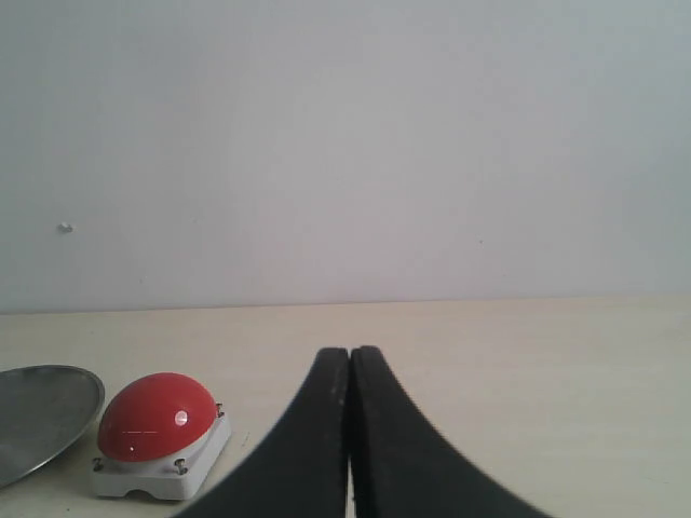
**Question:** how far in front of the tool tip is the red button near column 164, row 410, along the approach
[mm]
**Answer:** 235 millimeters

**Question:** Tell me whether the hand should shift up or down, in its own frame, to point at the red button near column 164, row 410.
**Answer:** down

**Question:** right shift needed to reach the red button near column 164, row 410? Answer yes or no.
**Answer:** no

